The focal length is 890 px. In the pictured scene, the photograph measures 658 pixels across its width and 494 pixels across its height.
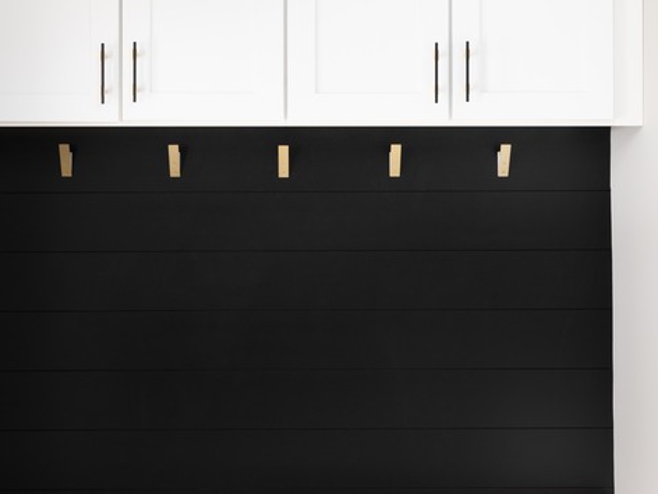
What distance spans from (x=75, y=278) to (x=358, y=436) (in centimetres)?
110

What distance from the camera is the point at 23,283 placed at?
2.99 meters

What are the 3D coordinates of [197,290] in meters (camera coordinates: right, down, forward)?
(-0.45, 0.15, 3.03)

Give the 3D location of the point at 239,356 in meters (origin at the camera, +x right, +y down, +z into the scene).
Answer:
(-0.31, 0.37, 3.04)

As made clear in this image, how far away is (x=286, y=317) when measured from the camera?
10.0 ft

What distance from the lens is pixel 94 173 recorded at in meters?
3.01

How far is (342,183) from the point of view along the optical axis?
10.1 ft

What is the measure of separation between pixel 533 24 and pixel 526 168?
0.53 meters

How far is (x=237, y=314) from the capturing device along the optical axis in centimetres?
304

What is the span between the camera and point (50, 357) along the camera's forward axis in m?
3.00

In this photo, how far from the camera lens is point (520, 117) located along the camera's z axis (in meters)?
2.79

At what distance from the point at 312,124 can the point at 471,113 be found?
0.49 metres

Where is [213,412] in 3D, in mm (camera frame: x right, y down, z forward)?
(-392, 563, 3030)

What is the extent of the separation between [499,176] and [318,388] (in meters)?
0.95

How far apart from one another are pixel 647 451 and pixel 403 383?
0.79 metres

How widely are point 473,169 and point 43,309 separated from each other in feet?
5.06

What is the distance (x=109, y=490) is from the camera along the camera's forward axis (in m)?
3.00

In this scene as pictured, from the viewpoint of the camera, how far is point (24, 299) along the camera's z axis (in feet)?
9.81
